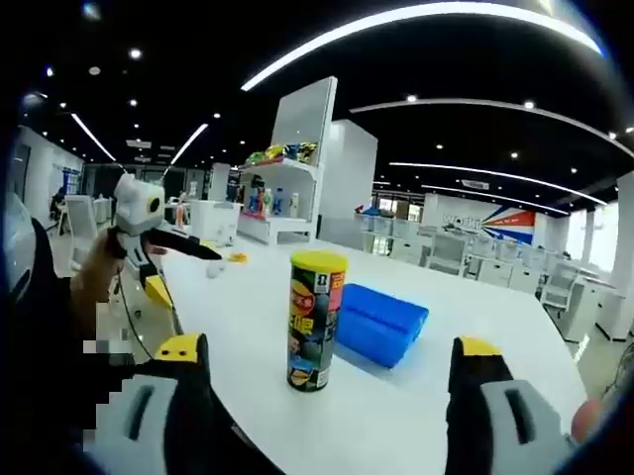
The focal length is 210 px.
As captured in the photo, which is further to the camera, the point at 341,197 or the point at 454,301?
the point at 341,197

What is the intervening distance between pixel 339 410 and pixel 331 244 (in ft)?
4.269

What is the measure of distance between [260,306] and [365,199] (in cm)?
343.9

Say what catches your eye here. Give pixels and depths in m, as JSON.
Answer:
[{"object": "blue box", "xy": [379, 323], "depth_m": 0.483}]

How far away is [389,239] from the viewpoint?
9.991 ft

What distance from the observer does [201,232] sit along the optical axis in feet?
3.414

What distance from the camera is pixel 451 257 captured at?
2142 millimetres

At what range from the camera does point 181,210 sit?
4.075 feet

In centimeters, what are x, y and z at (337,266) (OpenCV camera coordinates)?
(1.0, 2.9, 21.6)

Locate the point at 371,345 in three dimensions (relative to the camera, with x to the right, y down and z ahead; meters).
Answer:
(0.081, 0.196, 0.339)

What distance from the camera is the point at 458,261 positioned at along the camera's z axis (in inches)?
81.99

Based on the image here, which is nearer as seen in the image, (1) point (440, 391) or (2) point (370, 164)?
(1) point (440, 391)

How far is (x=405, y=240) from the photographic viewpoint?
2.575 meters

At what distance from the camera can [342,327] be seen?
38.2 cm

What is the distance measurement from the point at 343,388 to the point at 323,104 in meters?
1.663

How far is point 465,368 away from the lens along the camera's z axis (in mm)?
62

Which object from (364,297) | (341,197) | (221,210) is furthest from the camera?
(341,197)

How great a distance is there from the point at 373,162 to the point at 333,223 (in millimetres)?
1635
